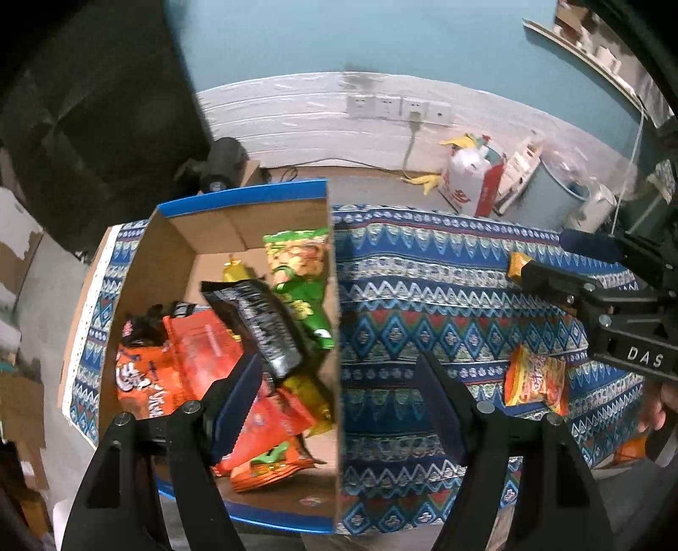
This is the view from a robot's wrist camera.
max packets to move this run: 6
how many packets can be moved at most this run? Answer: at most 6 packets can be moved this run.
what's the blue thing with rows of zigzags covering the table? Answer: it's a patterned tablecloth.
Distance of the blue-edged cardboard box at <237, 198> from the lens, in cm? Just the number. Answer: 26.4
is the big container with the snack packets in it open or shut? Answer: it's open at the top.
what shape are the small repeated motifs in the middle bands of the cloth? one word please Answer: diamond
